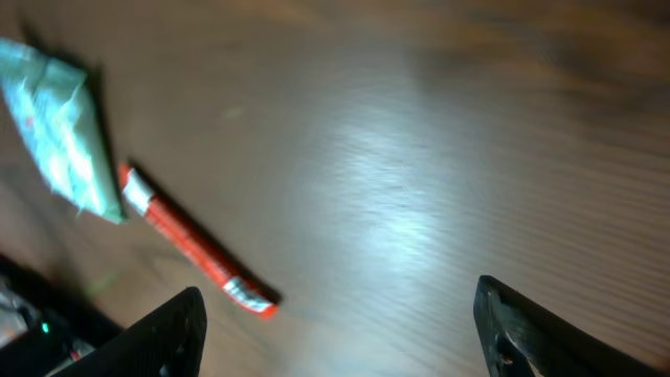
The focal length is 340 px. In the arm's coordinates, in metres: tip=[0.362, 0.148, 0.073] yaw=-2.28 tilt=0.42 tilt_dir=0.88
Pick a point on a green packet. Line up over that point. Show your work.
Green packet: at (47, 95)
Spot straight below the gripper: (404, 192)
Offset right in the image: about -0.232 m
Offset up in the image: about 0.033 m
Image right, in the arm's axes = (cos(yaw), sin(yaw)) = (cos(-2.28), sin(-2.28)) = (-0.651, -0.759)
Image up, in the arm's axes = (-sin(yaw), cos(yaw)) = (0.759, -0.651)
Move = offset right * image right + offset up * image up = -0.232 * (-0.651, -0.759) + 0.033 * (0.759, -0.651) = (0.176, 0.155) m
New position = tip + move = (0.362, 0.148) + (0.176, 0.155) = (0.538, 0.303) m
Length of the move = sqrt(0.176^2 + 0.155^2) = 0.235 m
Lined up before the move (within 0.02 m)? 0.235 >= 0.02, so no
